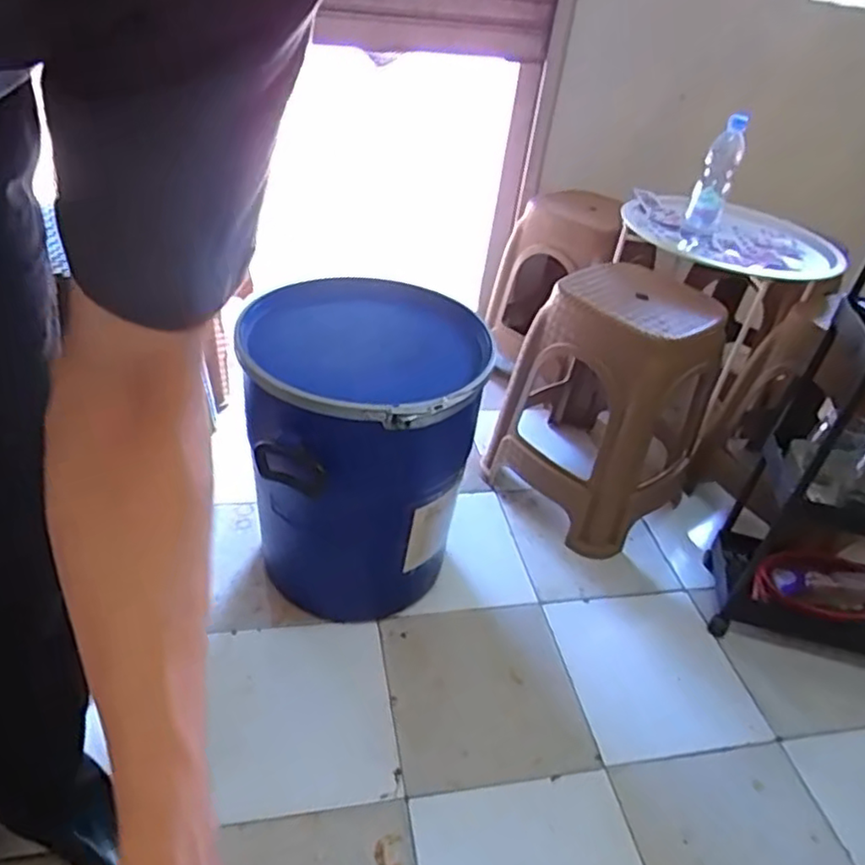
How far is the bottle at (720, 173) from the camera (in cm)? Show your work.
Endpoints: (742, 112), (694, 234)
Physical span ≈ 24.6 cm
Span in pixels = √((742 − 694)² + (234 − 112)²) = 131 px
Focal length ≈ 670 px
Distance from the camera = focal length × physical span ÷ span in pixels = 670 × 24.6 ÷ 131 = 125.8 cm
